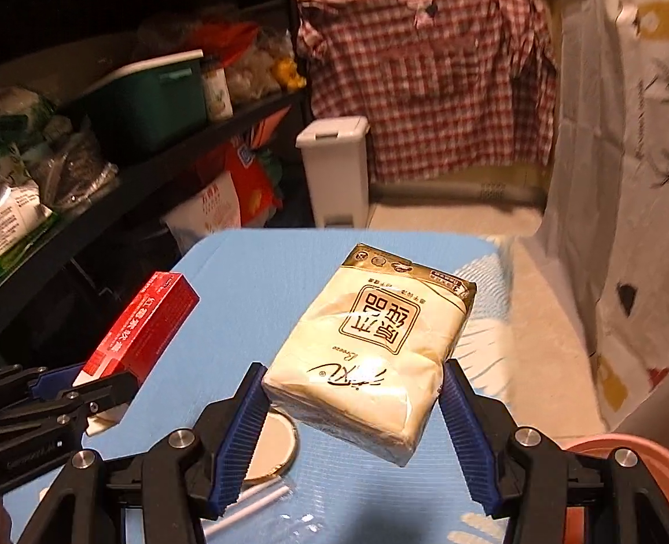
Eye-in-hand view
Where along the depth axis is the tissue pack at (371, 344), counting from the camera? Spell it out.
Five inches
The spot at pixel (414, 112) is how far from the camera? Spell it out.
Forty-one inches
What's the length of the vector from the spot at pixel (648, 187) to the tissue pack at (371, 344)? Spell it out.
Twenty-one inches
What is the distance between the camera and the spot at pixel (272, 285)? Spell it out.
Eighteen inches
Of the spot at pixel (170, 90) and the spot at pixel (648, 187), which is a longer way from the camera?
The spot at pixel (170, 90)
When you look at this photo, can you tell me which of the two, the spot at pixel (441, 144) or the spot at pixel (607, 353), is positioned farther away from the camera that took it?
The spot at pixel (441, 144)
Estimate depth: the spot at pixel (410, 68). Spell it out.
Thirty-eight inches
